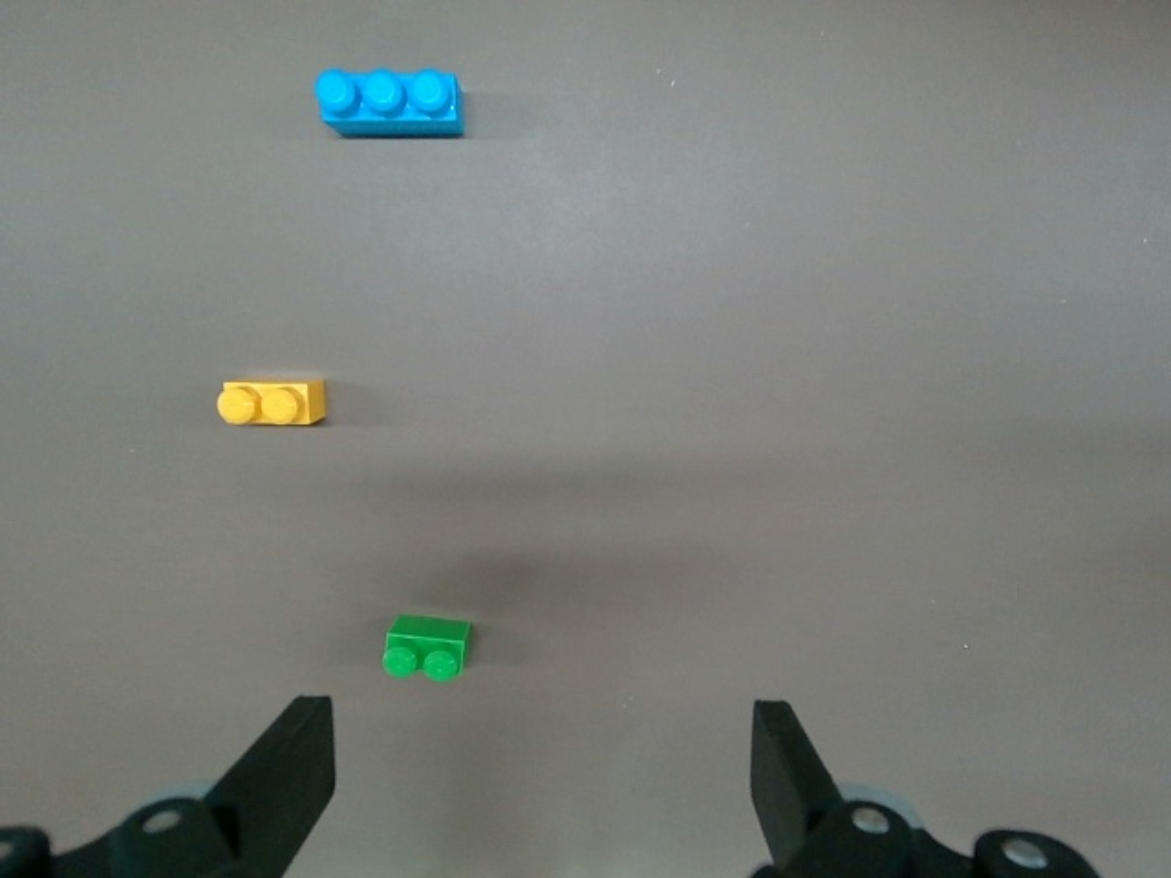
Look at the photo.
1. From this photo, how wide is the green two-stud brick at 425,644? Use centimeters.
6.6cm
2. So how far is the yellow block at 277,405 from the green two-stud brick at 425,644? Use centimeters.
21.6cm
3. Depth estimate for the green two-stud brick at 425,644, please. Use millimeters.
561mm
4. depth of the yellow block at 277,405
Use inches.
20.3in
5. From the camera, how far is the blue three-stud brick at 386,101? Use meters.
0.477m
